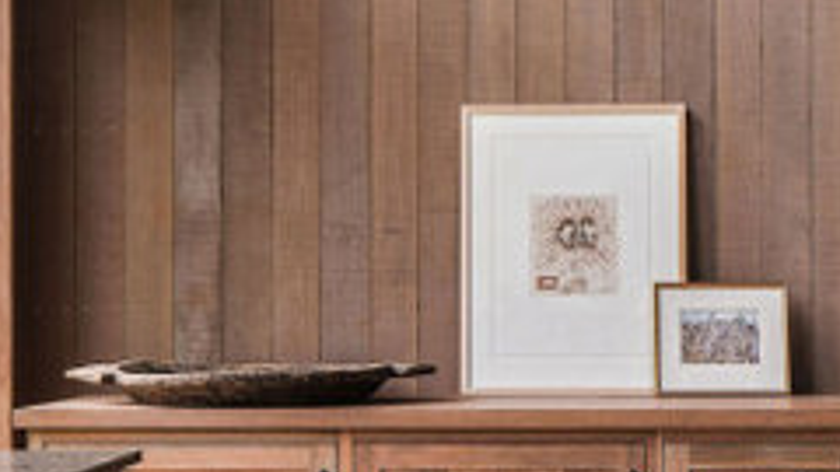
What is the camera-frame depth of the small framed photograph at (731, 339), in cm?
432.0
